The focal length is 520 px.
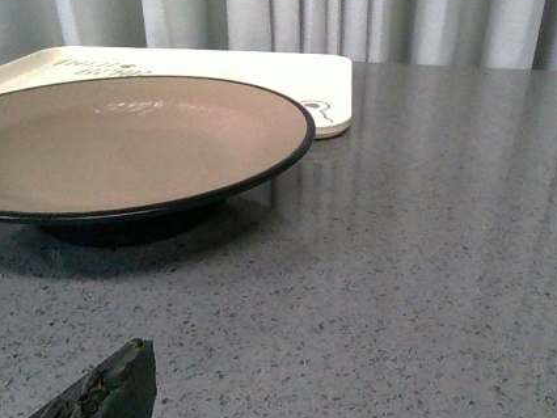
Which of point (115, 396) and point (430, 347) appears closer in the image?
point (115, 396)

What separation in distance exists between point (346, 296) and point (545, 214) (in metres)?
0.156

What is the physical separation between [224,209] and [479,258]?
0.147m

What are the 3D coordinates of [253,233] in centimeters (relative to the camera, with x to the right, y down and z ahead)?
(-1.3, 1.4, 28.8)

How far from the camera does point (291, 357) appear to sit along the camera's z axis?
0.661ft

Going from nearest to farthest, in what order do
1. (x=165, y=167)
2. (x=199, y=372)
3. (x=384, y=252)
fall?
(x=199, y=372)
(x=384, y=252)
(x=165, y=167)

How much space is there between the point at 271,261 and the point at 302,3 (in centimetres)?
49.2

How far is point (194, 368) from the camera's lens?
19.7 centimetres

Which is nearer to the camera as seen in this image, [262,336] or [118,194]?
[262,336]

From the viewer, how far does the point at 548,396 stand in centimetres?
18.0

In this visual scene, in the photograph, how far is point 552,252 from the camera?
0.268 m

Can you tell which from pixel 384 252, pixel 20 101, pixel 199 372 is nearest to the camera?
pixel 199 372

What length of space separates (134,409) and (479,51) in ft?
2.340

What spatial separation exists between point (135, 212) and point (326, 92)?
1.195 feet

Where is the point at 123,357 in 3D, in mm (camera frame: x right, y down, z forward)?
(-27, 26, 91)

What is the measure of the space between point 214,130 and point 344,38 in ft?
1.281

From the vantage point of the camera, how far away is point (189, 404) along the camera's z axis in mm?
182

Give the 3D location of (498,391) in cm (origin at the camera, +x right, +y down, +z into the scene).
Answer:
(8.1, 6.7, 18.3)

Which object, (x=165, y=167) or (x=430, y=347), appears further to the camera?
(x=165, y=167)

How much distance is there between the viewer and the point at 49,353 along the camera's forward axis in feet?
0.681

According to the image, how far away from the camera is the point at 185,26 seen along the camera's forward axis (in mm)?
705

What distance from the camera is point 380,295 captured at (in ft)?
0.777

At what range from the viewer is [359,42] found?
677mm
